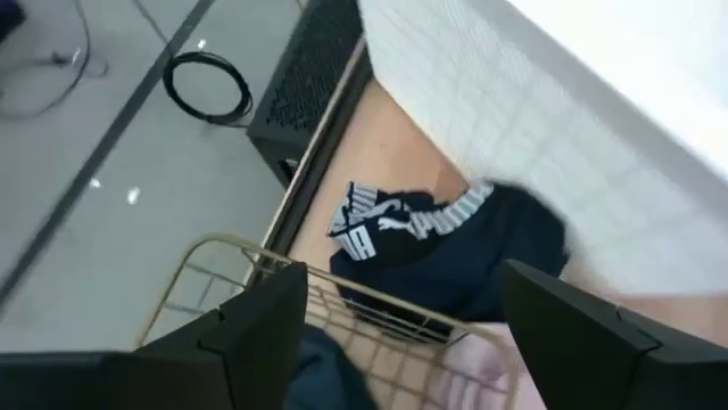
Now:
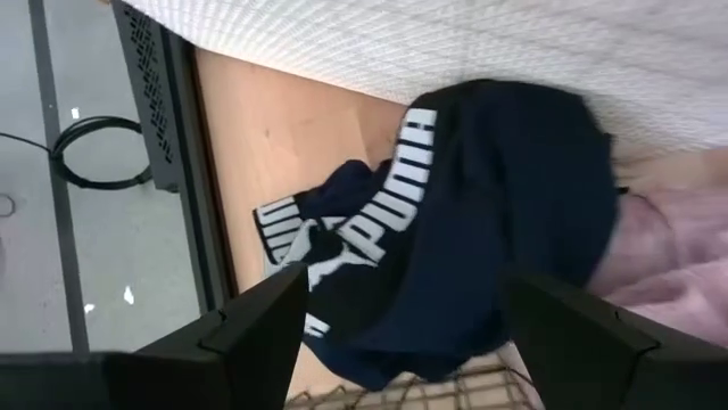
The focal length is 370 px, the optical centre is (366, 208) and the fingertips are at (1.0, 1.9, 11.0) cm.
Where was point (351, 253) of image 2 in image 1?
[411, 226]
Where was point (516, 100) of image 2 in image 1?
[532, 213]
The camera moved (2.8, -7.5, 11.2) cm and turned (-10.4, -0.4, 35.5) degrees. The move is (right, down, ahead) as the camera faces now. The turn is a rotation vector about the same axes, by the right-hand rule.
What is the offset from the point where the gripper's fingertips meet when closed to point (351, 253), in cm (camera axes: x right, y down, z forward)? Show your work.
In image 1: (411, 226)
Lens distortion: small
Without the rotation = (411, 226) rotated by (10.4, 0.4, -35.5) degrees = (396, 132)
Shift in y = 132 - 253 = -121 px
Pixels from centre = 132 - 208 = -76 px
Depth = (focal length * move down - pixels from centre * move ahead) / shift = (370 * (-7.5) - (-76) * 11.2) / (-121) = (-2775 - (-851.2)) / (-121) = -1923.8 / (-121) = 15.9 cm
Right of the camera = (x - centre x) * depth / focal length = (351 - 366) * 15.9 / 370 = -0.6 cm
Down from the camera = (y - centre y) * depth / focal length = (253 - 208) * 15.9 / 370 = 1.9 cm
Offset = (right, down, depth) - fingertips = (-0.6, 1.9, 15.9) - (1.0, 1.9, 11.0) = (-1.6, 0.0, 4.9) cm
Between the fingers? no
